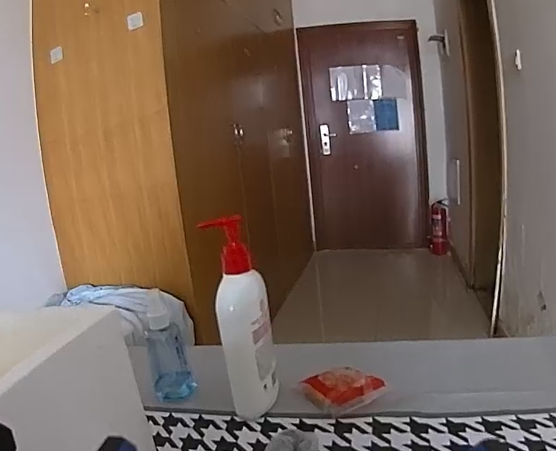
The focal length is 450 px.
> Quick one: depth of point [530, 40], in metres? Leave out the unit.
1.340
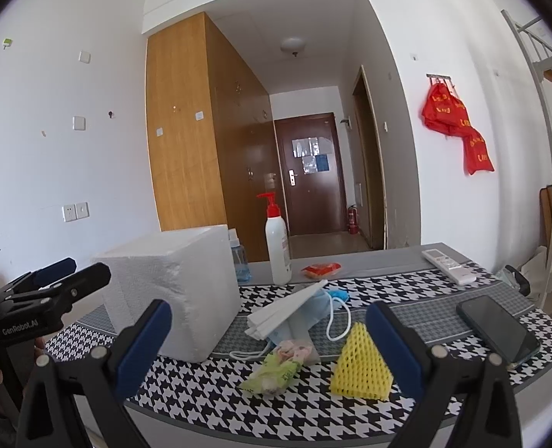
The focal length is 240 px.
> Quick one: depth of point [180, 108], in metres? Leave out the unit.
1.483
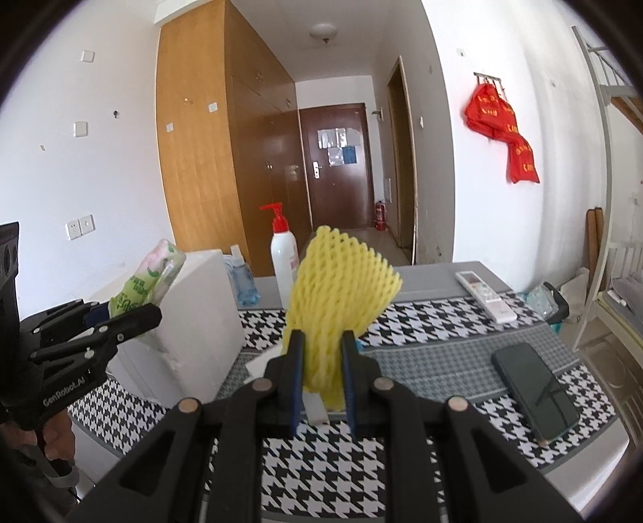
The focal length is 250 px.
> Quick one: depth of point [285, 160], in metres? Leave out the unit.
2.479
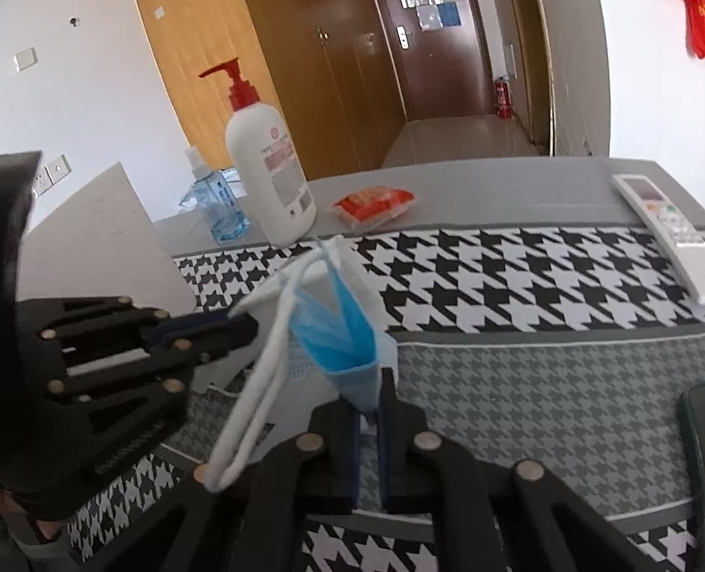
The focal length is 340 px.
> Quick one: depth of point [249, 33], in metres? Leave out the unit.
1.013
